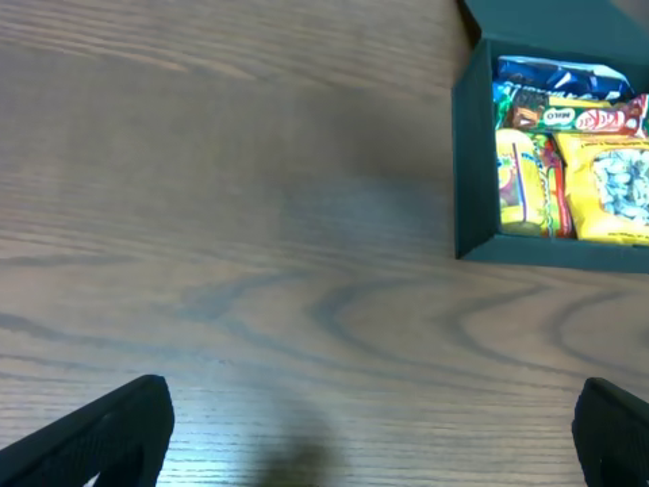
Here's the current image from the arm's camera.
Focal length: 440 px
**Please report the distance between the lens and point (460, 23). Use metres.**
0.463

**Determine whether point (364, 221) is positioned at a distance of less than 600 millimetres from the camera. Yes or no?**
yes

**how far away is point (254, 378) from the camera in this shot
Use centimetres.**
35.1

